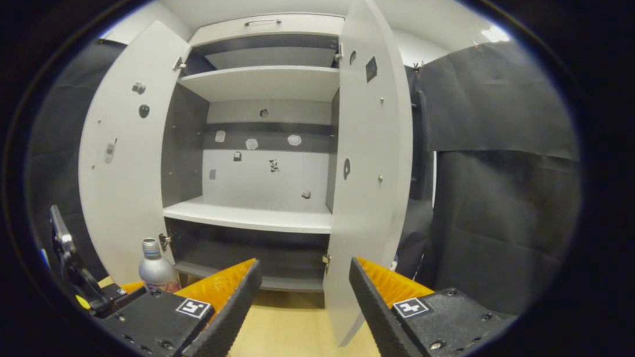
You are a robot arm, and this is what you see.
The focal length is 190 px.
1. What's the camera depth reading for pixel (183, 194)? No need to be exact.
Roughly 489 mm.
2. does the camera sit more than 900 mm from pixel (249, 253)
No.
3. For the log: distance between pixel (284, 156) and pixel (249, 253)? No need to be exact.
Roughly 425 mm.
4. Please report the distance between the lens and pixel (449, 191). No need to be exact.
Roughly 760 mm.
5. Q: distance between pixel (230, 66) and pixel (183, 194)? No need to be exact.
Roughly 603 mm.
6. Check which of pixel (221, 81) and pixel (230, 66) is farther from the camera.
Pixel (230, 66).
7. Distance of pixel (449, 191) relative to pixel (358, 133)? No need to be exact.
Roughly 792 mm.
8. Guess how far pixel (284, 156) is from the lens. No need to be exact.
Roughly 645 mm.
